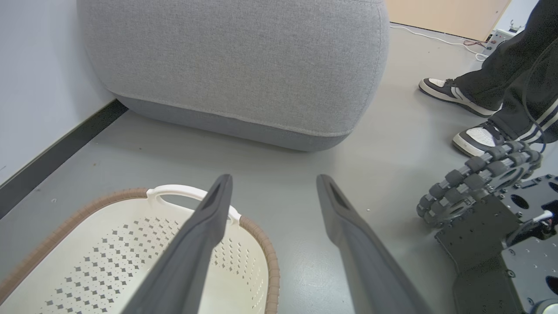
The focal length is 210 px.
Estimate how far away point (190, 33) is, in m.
0.314
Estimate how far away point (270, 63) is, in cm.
31.9
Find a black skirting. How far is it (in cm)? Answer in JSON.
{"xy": [52, 152], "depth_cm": 39.9}
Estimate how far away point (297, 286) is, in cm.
30.8
